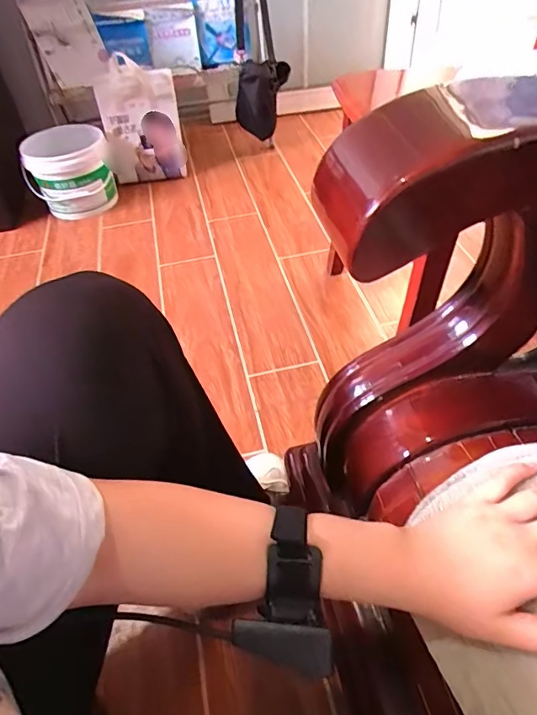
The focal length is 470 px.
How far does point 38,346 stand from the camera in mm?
378

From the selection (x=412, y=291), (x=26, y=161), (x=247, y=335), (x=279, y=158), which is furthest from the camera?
(x=279, y=158)

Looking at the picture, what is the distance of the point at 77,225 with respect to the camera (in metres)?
1.371

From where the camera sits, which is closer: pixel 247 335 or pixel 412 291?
pixel 412 291

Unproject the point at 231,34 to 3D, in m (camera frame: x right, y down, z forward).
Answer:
(-0.108, -0.931, 1.355)

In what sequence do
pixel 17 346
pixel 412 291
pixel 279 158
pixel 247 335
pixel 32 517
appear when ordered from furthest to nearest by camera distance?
pixel 279 158 → pixel 247 335 → pixel 412 291 → pixel 17 346 → pixel 32 517

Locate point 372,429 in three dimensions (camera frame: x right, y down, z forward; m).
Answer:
(0.098, 0.068, 0.444)

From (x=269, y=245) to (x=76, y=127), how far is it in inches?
29.47

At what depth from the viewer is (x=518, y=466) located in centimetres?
35.2

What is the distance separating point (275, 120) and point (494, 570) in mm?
1568

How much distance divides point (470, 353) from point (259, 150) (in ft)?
4.566

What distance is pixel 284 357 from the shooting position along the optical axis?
3.152 ft

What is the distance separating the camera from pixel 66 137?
1.394 m

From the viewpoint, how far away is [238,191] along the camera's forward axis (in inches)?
59.95

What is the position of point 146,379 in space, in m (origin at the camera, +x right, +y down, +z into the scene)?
(-0.107, 0.020, 0.412)

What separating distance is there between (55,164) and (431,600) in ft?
4.495

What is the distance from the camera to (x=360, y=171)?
31.9 cm

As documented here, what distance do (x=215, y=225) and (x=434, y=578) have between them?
3.802ft

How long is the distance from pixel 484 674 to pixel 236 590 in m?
0.166

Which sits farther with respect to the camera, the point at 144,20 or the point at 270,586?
the point at 144,20

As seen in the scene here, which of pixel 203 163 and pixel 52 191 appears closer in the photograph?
pixel 52 191

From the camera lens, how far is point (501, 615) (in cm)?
28.6

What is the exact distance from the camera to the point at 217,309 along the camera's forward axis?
3.469 ft
